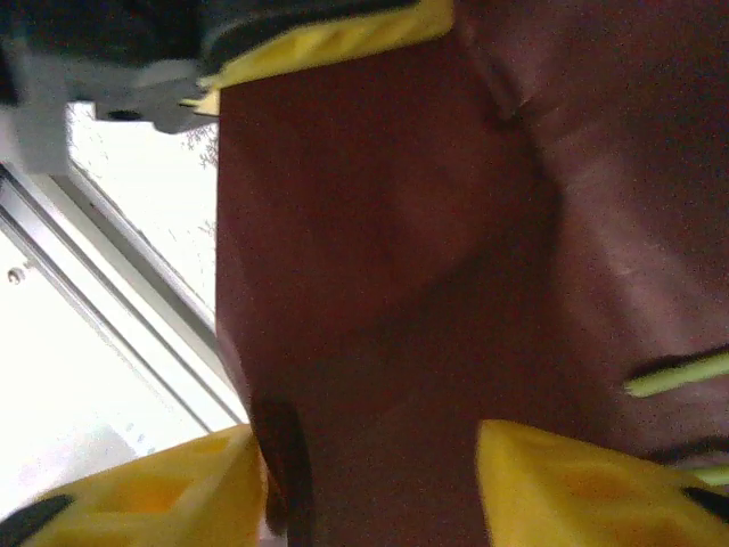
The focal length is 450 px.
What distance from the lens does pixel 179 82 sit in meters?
0.06

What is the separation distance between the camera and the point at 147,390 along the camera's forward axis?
26.4 centimetres

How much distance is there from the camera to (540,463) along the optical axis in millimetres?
71

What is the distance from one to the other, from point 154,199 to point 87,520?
0.543 ft

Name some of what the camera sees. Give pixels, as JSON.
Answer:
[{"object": "paper", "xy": [376, 228]}]

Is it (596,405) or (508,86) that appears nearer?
(508,86)

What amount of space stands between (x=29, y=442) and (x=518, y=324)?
0.43m

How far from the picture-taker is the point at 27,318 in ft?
0.97

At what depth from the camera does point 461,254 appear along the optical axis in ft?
0.41

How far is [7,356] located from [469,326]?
14.80 inches

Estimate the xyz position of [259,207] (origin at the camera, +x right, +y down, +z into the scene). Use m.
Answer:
(-0.021, -0.013, 0.086)

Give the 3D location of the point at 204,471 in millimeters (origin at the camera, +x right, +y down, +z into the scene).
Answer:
(-26, 32, 71)

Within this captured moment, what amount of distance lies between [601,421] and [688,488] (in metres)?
0.09

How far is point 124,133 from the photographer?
190 mm

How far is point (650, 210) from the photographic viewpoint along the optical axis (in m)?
0.12

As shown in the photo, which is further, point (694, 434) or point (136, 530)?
point (694, 434)

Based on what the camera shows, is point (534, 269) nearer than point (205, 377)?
Yes

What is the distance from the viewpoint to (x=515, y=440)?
0.08 meters
